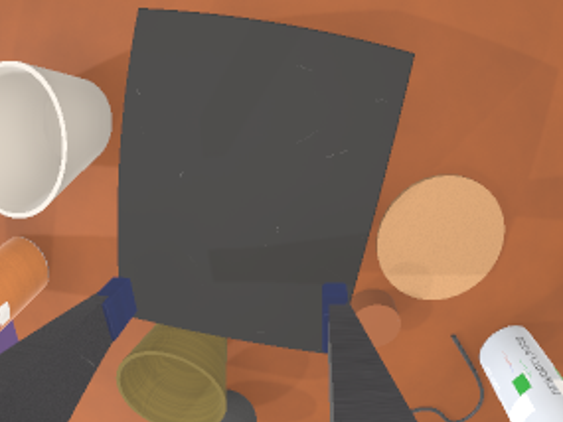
Input: Next, the distance between the box located at column 249, row 170 and the cup located at column 174, row 381. Report lengths in cm. Round it. Reply in plain English.
Output: ~21 cm
Input: Looking at this photo, what's the depth of the box located at column 249, row 170? Report lengths in cm. Round it. Reply in plain English.
Output: 16 cm, roughly.
Input: Work out how far the spot at column 479, row 4 is from the camera's viewpoint. Report lengths in cm. Round it. Reply in plain English.
Output: It's 21 cm away.
Input: How much distance separates the camera from the cup located at column 174, row 381? Report lengths in cm. Round it. Reply in plain English.
Output: It's about 29 cm away.
Input: Need to know the nearer one: the cylinder located at column 378, row 314 or the spot at column 324, row 24. Reply in plain English.
Output: That would be the spot at column 324, row 24.
